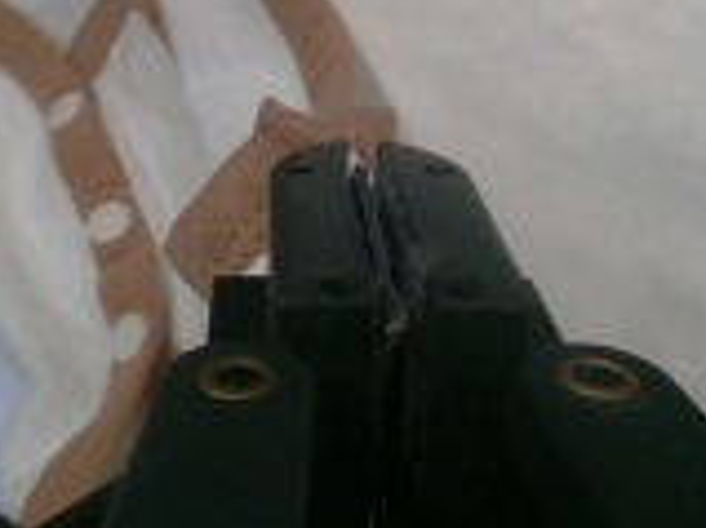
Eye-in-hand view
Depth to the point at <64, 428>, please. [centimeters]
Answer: 15.8 cm or so.
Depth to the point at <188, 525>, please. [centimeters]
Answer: 5.8 cm or so.
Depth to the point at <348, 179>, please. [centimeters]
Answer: 10.8 cm or so.
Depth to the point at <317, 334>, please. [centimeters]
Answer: 8.1 cm or so.
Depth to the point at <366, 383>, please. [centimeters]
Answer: 8.4 cm or so.
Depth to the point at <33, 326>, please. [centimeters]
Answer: 16.9 cm or so.
